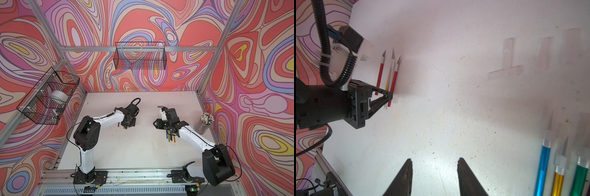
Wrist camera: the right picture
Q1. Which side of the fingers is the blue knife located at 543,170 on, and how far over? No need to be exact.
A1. right 14 centimetres

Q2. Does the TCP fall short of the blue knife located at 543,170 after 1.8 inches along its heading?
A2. no

